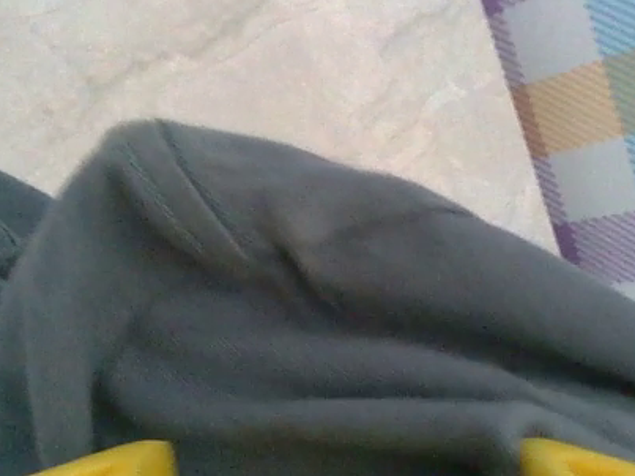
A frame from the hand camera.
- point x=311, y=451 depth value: 0.10 m
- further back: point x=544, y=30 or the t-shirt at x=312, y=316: Point x=544, y=30
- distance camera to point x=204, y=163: 0.10 m
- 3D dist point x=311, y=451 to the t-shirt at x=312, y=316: 0.02 m
